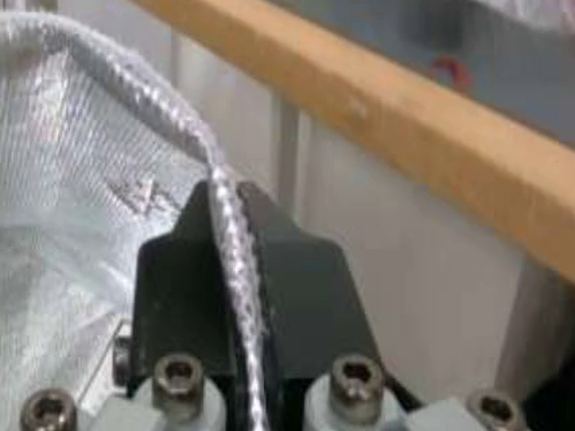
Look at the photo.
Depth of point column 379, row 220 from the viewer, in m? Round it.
1.22 m
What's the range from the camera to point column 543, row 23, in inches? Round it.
13 in
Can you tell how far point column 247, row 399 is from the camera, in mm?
103 mm
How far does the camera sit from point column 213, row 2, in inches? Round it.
15 in
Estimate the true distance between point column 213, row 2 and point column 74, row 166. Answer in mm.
245 mm
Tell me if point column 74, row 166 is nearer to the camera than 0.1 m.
no
